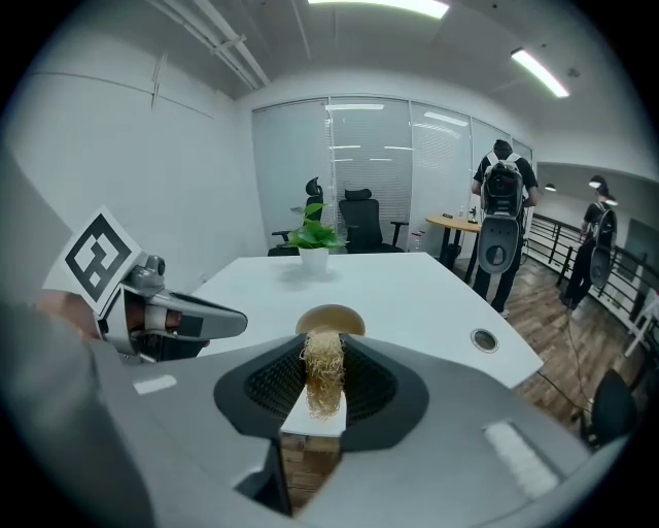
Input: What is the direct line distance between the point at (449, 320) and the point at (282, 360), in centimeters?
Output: 37.1 centimeters
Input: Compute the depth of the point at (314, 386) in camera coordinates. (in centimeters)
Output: 8.8 centimeters
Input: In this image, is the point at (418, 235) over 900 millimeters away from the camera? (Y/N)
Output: Y
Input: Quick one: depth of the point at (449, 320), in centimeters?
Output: 28.3 centimeters
